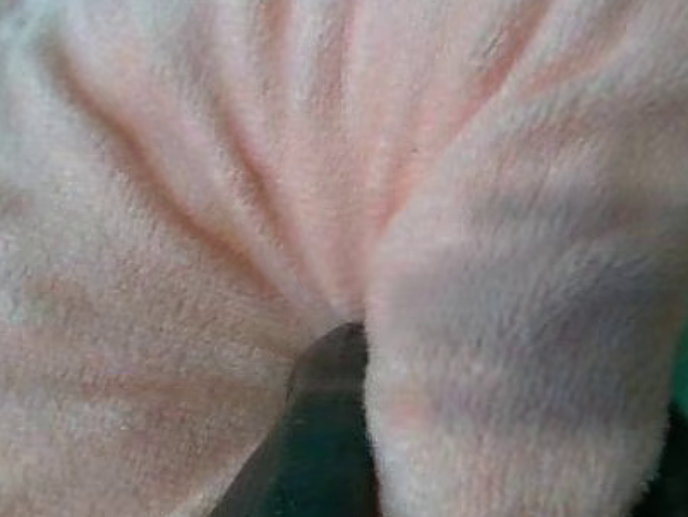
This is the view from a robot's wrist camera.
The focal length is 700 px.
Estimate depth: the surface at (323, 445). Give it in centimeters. 6.6
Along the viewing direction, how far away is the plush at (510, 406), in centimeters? 5.8
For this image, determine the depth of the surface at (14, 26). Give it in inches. 5.2
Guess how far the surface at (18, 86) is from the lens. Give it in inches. 4.7
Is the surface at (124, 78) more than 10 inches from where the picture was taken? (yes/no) No.
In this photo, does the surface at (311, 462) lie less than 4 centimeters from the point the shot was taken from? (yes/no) No.
